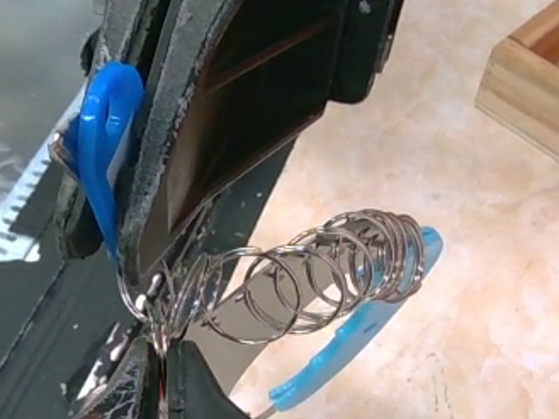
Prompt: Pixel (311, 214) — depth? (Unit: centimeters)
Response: 44.2 centimeters

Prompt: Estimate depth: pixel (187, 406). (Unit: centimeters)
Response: 10.1 centimeters

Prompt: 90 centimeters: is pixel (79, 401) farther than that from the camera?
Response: no

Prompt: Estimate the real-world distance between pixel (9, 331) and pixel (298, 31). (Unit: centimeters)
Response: 31.3 centimeters

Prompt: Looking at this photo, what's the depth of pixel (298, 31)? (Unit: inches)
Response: 5.8 inches

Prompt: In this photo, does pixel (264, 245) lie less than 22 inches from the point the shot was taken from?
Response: yes

